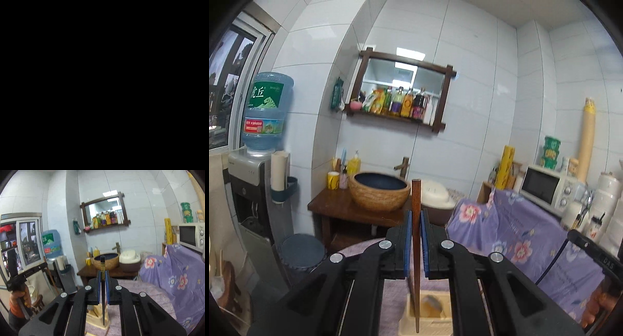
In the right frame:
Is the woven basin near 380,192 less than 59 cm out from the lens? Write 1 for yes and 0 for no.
0
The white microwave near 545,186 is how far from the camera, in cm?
78 cm.
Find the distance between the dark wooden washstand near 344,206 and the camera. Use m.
0.81 m.
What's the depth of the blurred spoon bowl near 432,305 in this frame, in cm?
23 cm.
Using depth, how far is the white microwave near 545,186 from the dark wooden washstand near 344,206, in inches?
50 in.
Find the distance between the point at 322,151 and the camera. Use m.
0.86 m.
